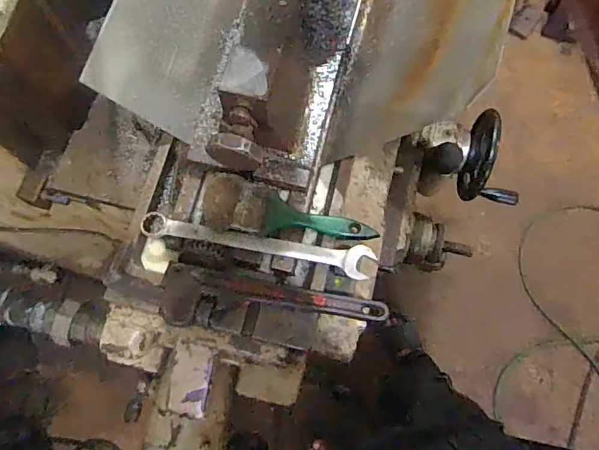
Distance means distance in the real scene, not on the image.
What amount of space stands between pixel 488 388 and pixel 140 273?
54.80 inches

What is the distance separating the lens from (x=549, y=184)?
1.810 meters

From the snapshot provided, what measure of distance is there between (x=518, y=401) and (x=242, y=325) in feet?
4.525

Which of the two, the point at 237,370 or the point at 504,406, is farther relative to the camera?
the point at 504,406

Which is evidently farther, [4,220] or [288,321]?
[4,220]

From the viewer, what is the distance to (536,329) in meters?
1.630

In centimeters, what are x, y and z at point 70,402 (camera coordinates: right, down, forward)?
(-80.5, 62.3, 166.6)

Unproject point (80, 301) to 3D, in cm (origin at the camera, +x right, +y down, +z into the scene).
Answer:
(-27.9, 9.7, 60.3)

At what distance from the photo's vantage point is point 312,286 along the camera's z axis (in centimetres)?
57.1

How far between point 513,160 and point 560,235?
0.337 m

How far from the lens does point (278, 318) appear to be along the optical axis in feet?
1.829

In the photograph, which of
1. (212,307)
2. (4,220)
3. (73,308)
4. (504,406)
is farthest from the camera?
(504,406)

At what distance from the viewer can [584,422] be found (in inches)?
61.05

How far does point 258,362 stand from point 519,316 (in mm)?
1333

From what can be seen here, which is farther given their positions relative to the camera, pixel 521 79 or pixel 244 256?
pixel 521 79

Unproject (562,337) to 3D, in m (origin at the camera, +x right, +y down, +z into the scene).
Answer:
(0.897, 0.385, 1.618)

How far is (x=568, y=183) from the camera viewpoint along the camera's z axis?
176.5 cm

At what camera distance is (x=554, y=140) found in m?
1.742

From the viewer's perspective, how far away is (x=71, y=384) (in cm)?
169.2

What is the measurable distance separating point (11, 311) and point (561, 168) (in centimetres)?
179.7

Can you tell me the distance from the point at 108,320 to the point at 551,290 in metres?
1.541

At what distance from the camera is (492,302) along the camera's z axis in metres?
1.646

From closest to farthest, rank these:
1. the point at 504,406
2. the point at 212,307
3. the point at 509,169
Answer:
1. the point at 212,307
2. the point at 504,406
3. the point at 509,169
